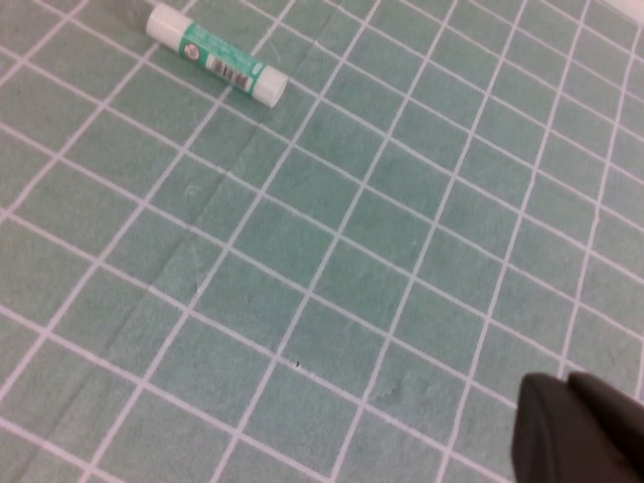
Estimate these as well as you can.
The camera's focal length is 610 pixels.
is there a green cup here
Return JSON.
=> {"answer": false}
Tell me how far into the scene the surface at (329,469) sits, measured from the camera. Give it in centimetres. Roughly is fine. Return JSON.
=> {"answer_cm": 28}
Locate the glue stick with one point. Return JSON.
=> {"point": [217, 53]}
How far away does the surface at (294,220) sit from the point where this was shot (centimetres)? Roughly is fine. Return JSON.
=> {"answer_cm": 32}
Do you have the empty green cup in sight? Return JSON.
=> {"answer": false}
